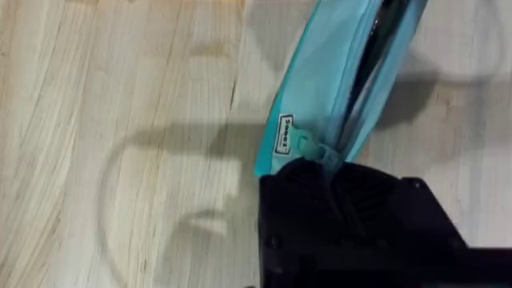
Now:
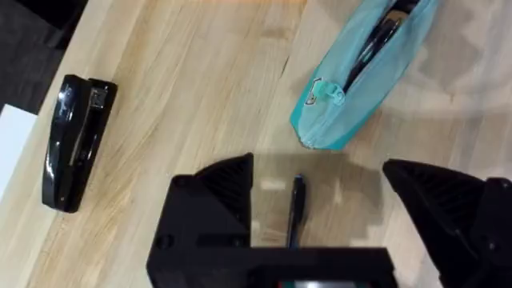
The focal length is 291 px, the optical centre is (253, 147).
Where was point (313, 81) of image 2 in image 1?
[279, 116]
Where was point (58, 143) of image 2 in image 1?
out of view
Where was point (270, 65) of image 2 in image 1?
[212, 96]
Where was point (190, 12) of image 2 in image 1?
[75, 32]
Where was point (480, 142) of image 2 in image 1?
[487, 156]
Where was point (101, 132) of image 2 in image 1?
out of view
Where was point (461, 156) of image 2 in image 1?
[470, 177]
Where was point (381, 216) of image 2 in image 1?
hidden
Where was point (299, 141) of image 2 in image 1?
hidden
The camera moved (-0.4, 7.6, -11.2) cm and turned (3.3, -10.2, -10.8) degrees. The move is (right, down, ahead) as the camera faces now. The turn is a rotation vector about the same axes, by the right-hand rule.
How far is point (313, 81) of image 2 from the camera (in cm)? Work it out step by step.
Same point in image 1: (279, 116)
Lens distortion: small
Corrected for the turn = (279, 116) rotated by (-3.3, 10.2, 10.8) degrees = (336, 143)
Shift in y = 143 - 81 = 62 px
Pixels from centre = 143 - 147 = -4 px
Depth = (focal length * move down - pixels from centre * move ahead) / shift = (291 * 7.6 - (-4) * (-11.2)) / 62 = (2211.6 - 44.8) / 62 = 2166.8 / 62 = 34.9 cm
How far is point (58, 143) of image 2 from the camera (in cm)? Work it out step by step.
Same point in image 1: out of view, so can't triangulate
Depth by eye ~ 35.7 cm
